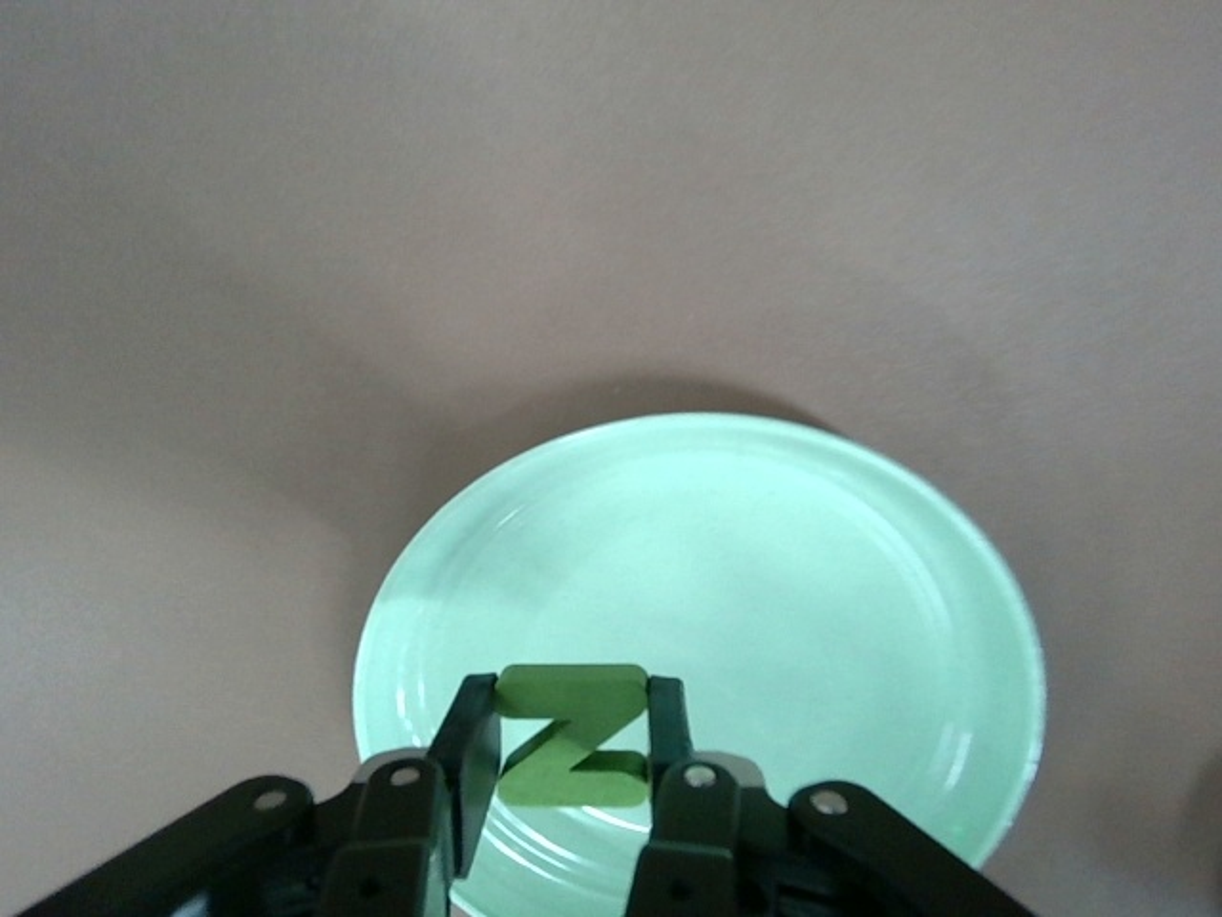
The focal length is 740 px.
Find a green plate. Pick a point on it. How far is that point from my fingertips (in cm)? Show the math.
Where the fingertips would meet: pixel (570, 746), depth ≈ 16.4 cm
Green plate: pixel (846, 631), depth ≈ 22.7 cm
Ahead = object depth − fingertip depth = 22.7 − 16.4 = 6.3 cm
Right of the fingertips ≈ 8.1 cm
Down from the fingertips ≈ -1.2 cm
Distance = √(ahead² + right² + down²) = √(6.3² + 8.1² + (-1.2)²) = 10.3 cm
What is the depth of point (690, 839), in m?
0.10
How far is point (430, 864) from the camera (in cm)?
9.0
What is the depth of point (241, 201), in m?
0.20
